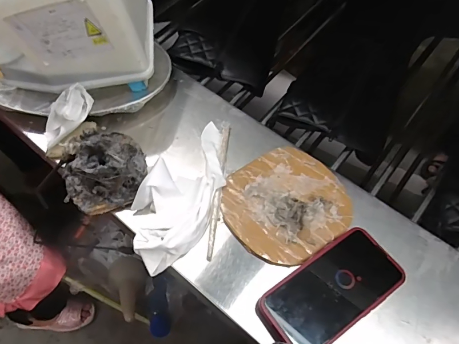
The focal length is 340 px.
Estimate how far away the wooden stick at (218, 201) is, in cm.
44.7
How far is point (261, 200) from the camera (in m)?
0.421
